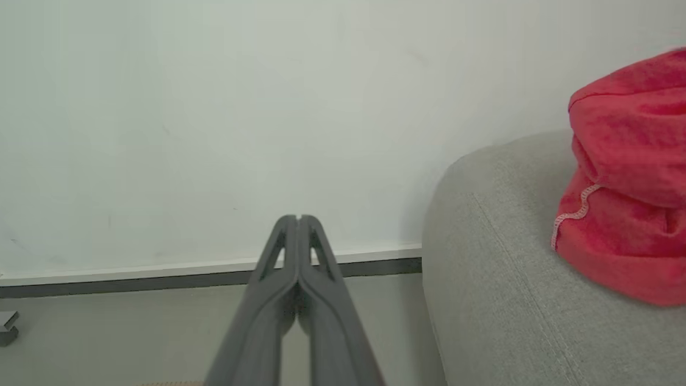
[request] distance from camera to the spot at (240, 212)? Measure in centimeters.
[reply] ~69.5 cm
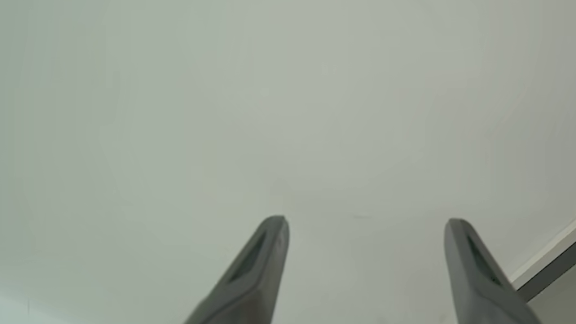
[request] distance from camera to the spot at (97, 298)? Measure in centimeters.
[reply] ~89.5 cm
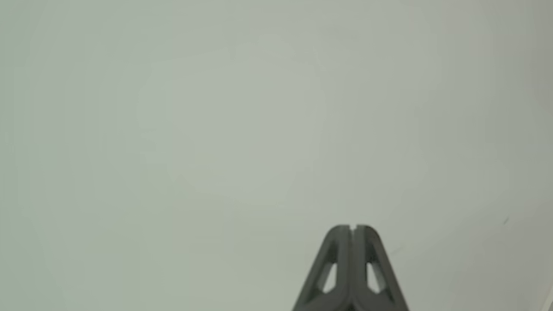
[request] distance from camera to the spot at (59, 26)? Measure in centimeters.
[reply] ~55.0 cm
